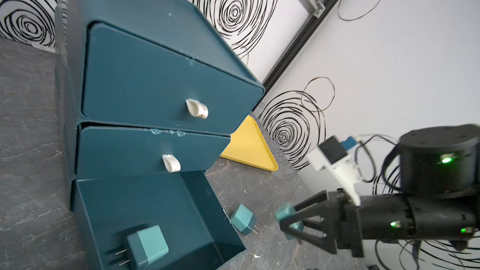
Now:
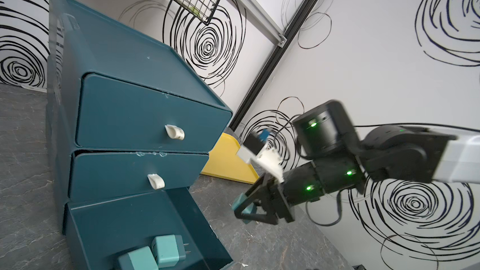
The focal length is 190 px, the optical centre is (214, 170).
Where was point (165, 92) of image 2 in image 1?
[189, 57]
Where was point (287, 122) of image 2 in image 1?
[313, 106]
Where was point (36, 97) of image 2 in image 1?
[46, 58]
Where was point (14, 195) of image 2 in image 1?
[22, 164]
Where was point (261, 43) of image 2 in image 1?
[295, 11]
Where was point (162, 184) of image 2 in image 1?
[177, 167]
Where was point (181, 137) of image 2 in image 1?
[204, 115]
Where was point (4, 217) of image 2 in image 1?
[11, 187]
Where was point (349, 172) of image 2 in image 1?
moved
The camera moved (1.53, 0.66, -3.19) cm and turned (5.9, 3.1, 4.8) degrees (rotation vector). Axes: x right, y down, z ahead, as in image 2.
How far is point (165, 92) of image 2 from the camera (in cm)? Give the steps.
In image 1: (189, 57)
Lens distortion: small, but non-square pixels can throw off triangulation
Depth by eye: about 19.7 cm
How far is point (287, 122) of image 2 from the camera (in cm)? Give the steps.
In image 1: (313, 106)
Lens distortion: small
Corrected for the turn = (313, 106) rotated by (-5.9, -3.1, -4.8) degrees = (293, 121)
Disparity in x = 293 - 287 = 6 px, too small to triangulate
Depth by eye: about 78.6 cm
